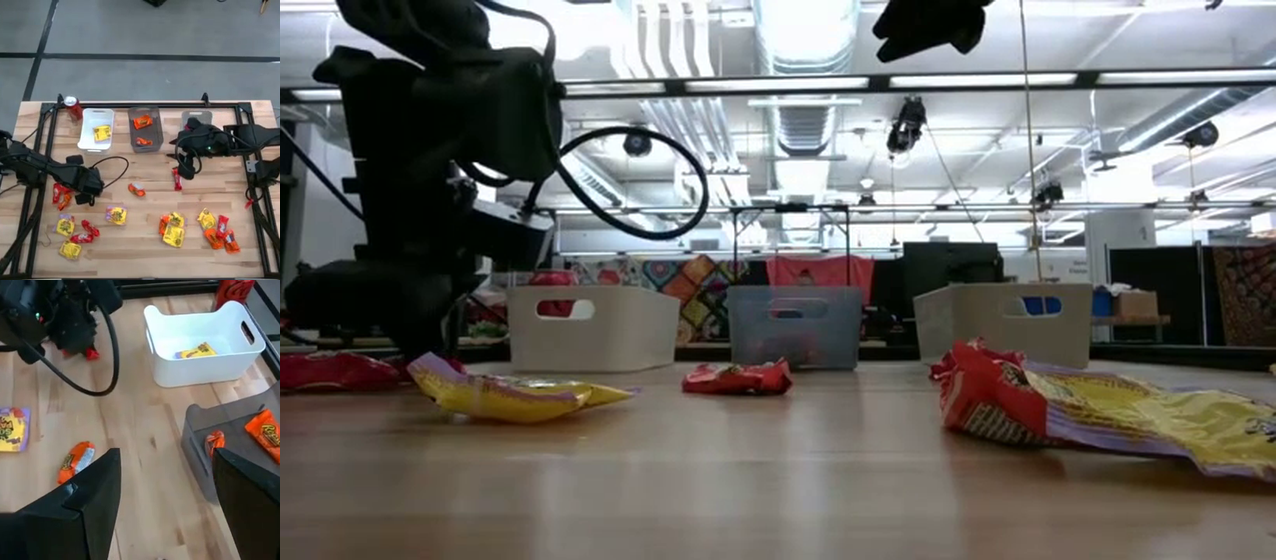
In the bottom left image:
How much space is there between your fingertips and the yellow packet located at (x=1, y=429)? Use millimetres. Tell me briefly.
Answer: About 357 millimetres from the yellow packet located at (x=1, y=429).
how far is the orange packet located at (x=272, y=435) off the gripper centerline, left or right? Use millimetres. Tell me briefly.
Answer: Around 186 millimetres to the right.
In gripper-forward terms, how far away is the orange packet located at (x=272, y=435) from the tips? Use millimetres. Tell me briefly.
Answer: 274 millimetres in the pointing direction.
